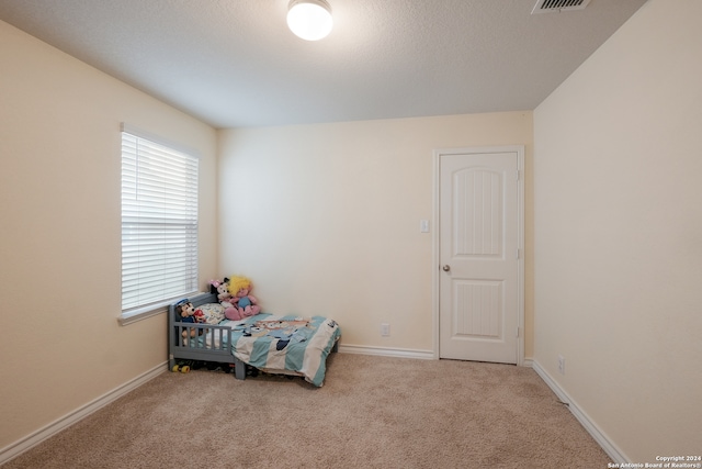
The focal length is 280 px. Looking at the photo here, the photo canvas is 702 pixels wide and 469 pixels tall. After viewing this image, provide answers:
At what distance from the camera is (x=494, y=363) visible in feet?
9.09

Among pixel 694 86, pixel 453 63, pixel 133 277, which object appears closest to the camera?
pixel 694 86

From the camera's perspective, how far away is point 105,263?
2.09 meters

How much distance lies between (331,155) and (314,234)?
88 cm

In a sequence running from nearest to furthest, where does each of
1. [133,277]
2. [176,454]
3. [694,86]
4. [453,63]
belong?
[694,86] → [176,454] → [453,63] → [133,277]

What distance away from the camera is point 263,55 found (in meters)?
1.85

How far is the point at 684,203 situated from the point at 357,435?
2044 millimetres

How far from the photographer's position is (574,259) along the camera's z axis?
2041 millimetres

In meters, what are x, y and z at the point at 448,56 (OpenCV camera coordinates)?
(0.64, -1.17, 1.87)

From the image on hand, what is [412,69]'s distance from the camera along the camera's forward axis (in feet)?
6.64

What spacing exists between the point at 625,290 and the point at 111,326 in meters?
3.36

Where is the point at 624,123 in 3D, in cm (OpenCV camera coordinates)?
(150, -61, 155)

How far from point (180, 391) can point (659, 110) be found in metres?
3.49

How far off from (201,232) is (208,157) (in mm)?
841

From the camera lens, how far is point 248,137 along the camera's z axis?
3221 millimetres

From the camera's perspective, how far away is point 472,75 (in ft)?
6.88

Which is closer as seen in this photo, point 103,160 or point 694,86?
point 694,86

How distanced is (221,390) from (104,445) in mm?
731

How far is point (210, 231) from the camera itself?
3209 millimetres

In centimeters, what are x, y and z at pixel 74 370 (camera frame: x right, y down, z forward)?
(-184, 90, 188)

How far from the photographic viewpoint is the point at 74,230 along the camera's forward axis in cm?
190

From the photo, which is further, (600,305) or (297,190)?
(297,190)

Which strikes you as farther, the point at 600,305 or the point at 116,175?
the point at 116,175
